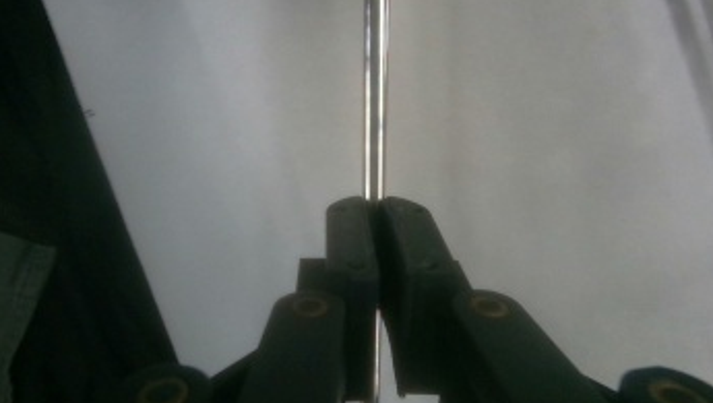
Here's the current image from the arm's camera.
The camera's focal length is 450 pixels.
Estimate the distance between the camera and the point at (643, 364). Answer in a sentence. -> From where the picture was taken, the point at (643, 364) is about 179 millimetres away.
Estimate the distance between the camera and the point at (594, 187). Answer in a sentence. -> From where the picture was taken, the point at (594, 187) is about 175 millimetres away.
Estimate the distance between the camera and the point at (313, 232). Answer in a sentence. -> From where the picture was taken, the point at (313, 232) is about 165 millimetres away.
